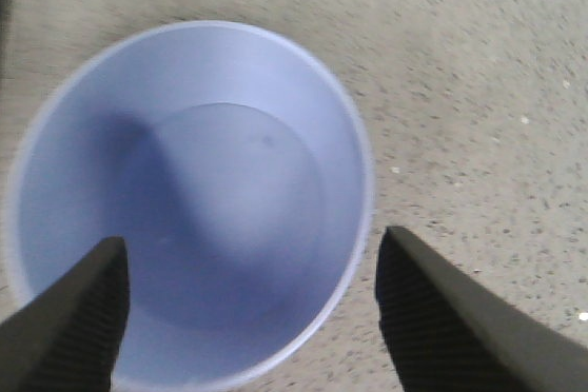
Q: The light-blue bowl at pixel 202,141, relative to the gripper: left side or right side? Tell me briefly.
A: Relative to the gripper, the light-blue bowl at pixel 202,141 is on the left.
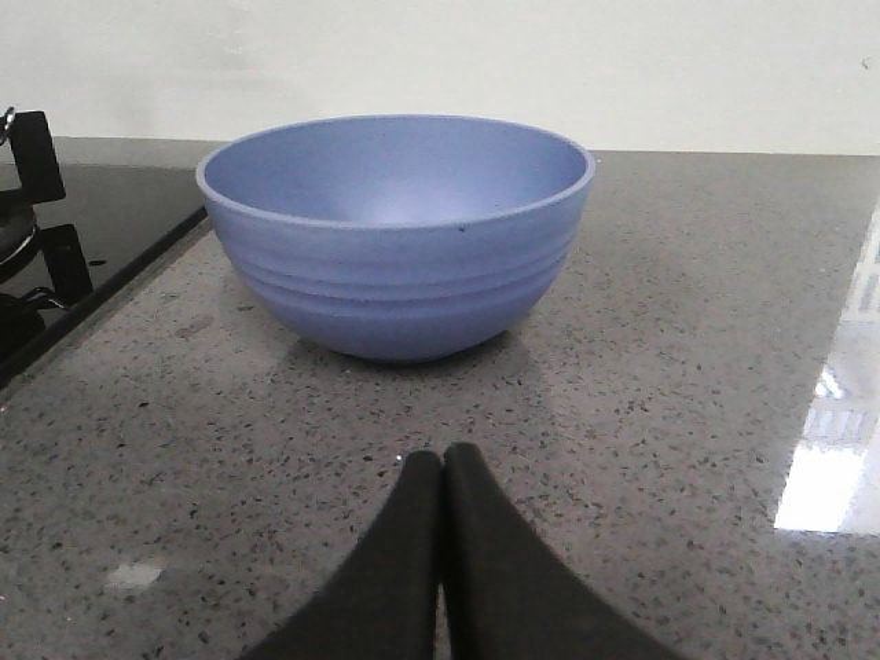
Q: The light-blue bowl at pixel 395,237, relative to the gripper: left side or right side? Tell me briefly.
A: Relative to the gripper, the light-blue bowl at pixel 395,237 is on the left.
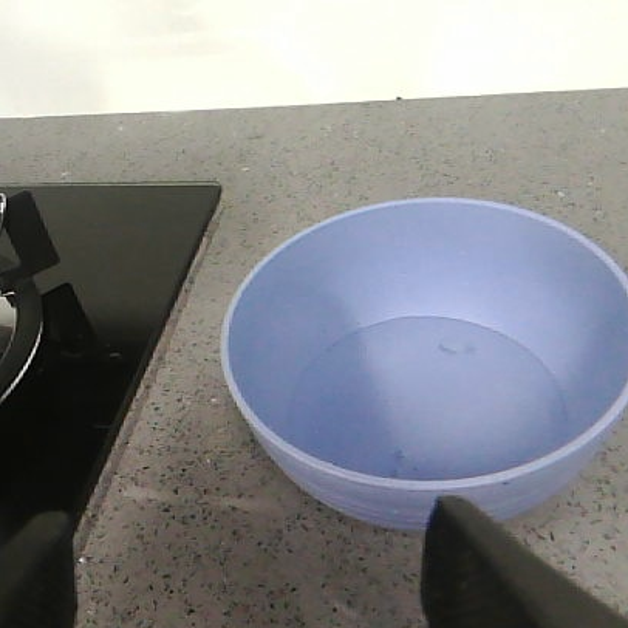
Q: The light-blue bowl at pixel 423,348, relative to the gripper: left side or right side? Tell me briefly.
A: Relative to the gripper, the light-blue bowl at pixel 423,348 is on the right.
